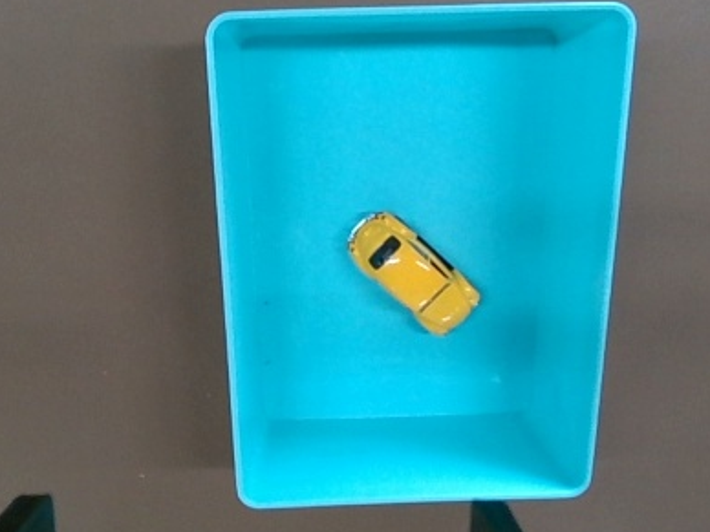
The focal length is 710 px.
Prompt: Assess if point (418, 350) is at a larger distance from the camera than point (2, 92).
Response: Yes.

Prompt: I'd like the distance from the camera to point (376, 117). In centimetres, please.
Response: About 50.5 centimetres.

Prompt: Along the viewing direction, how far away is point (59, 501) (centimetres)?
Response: About 57.9 centimetres.

